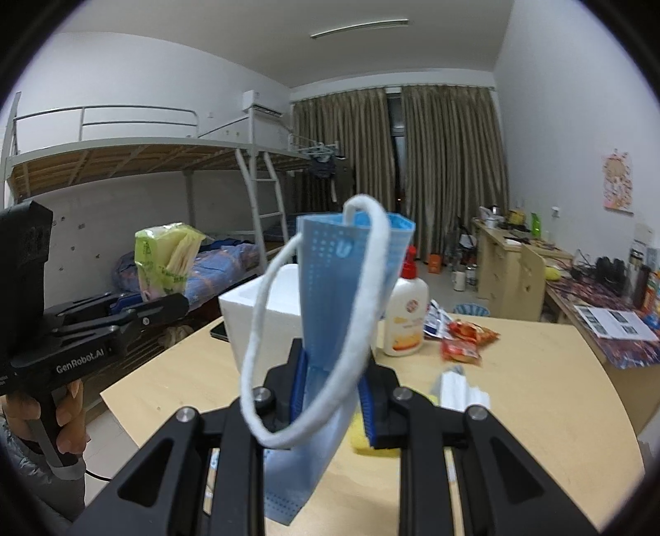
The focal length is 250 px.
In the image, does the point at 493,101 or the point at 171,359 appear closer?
the point at 171,359

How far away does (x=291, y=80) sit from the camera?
10.457ft

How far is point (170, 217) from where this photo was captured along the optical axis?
83.70 inches

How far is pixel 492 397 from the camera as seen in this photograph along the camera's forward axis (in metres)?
0.295

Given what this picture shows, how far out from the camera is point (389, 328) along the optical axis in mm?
407

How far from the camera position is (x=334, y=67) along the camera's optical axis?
279.1cm

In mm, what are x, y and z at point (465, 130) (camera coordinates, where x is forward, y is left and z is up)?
(2677, -1863, 2076)

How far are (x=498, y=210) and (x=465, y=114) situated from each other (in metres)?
1.454

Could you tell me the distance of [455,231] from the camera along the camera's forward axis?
9.632ft

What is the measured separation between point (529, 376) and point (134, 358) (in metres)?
2.038

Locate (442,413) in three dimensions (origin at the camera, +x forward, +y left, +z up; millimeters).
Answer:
(69, -37, -43)

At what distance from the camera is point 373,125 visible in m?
3.180

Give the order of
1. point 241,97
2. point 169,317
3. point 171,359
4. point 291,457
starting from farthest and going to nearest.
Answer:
point 241,97 → point 171,359 → point 169,317 → point 291,457

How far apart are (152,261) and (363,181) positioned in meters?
3.730

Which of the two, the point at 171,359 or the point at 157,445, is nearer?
the point at 157,445

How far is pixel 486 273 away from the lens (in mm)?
2137

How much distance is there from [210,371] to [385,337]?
1.032 feet

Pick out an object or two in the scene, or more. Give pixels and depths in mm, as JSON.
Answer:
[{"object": "blue face mask", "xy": [351, 280], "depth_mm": 77}]
